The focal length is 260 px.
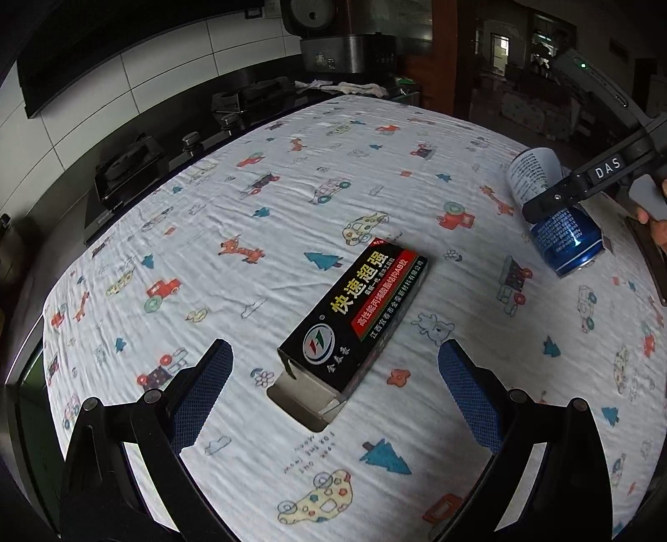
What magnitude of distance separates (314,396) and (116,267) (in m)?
0.290

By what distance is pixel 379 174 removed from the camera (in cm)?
27.7

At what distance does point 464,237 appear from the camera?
0.206m

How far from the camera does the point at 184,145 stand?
0.459m

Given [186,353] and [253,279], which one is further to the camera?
[253,279]

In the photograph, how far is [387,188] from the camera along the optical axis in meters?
0.258

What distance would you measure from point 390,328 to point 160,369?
0.572 feet

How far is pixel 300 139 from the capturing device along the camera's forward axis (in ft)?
1.199

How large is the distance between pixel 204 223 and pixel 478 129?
1.530ft

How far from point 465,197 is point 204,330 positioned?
276 millimetres

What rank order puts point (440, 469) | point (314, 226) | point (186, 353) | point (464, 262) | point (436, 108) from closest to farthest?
point (440, 469) → point (186, 353) → point (464, 262) → point (314, 226) → point (436, 108)

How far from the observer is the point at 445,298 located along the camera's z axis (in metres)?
0.173

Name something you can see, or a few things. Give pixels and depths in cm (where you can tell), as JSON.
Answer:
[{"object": "cooker", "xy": [333, 41]}, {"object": "gas stove", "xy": [133, 166], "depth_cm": 44.6}, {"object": "can", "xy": [567, 239]}, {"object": "patterned tablecloth", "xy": [249, 217], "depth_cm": 25.1}]

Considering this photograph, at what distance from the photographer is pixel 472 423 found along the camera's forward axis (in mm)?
70

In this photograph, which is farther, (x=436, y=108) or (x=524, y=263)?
(x=436, y=108)

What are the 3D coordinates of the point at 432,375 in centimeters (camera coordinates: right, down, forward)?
(5.9, 6.6, 14.1)

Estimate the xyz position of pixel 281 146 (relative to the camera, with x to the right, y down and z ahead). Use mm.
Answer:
(-84, -189, 358)

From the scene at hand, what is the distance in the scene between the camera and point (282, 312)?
0.179 meters
